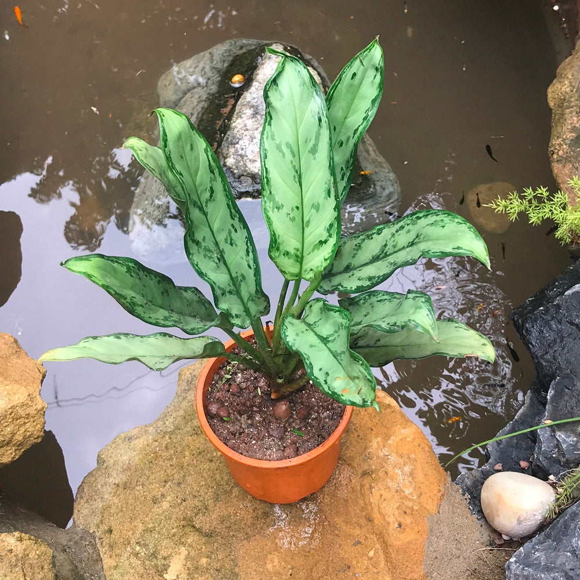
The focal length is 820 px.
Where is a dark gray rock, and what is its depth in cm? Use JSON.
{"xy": [243, 143], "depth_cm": 115.2}
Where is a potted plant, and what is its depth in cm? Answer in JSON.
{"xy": [301, 262], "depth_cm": 75.8}
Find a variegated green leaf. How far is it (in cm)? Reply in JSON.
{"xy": [298, 172], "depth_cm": 72.5}
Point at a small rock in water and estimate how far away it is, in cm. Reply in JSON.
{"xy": [515, 503], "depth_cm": 91.3}
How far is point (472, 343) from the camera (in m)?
0.761
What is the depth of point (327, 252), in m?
0.738
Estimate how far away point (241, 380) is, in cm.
91.2
